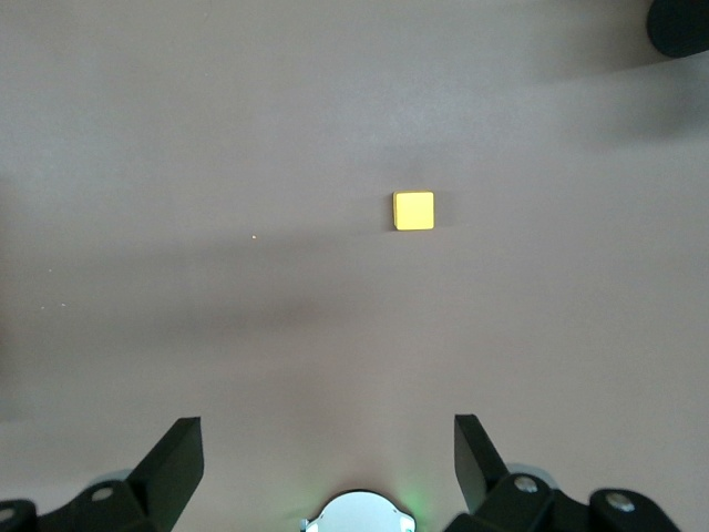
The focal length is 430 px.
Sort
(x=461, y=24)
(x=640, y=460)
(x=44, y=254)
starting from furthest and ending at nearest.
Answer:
(x=640, y=460), (x=44, y=254), (x=461, y=24)

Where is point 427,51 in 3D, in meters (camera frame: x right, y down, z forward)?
(0.093, -0.289, 0.569)

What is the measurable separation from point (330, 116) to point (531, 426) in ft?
1.904

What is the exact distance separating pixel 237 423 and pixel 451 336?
1.228 feet

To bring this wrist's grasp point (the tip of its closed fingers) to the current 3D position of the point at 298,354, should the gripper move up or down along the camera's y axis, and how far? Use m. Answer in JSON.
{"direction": "down", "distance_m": 0.075}

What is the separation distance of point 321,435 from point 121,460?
0.343 meters

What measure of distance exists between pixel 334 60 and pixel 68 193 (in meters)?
0.422

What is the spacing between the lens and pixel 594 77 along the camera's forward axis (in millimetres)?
577

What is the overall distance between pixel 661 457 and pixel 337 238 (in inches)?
25.93

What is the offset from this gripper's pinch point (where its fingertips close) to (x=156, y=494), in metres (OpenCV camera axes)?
(-0.045, 0.003, -0.046)

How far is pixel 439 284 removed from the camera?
64.5cm

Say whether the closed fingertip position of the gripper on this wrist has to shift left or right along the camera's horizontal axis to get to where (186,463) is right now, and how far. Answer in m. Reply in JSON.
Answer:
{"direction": "left", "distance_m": 0.045}

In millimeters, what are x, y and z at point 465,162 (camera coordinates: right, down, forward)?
(153, -149, 603)

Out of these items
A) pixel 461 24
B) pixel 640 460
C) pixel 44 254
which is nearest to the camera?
pixel 461 24

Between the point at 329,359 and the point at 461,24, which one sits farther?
the point at 329,359

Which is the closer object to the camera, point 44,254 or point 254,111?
point 254,111

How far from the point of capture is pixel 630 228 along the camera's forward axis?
0.626 meters

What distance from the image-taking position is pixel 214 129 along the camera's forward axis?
59.1 centimetres

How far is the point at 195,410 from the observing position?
0.692 meters

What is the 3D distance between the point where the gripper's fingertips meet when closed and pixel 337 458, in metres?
0.609

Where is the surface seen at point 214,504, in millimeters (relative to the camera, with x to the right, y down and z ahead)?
(-247, 410, 736)

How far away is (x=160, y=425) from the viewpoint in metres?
0.699

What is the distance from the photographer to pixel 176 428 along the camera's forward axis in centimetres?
16.3

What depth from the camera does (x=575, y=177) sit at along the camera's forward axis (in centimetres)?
60.8

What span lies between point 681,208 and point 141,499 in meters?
0.747

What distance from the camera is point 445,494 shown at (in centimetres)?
73.3
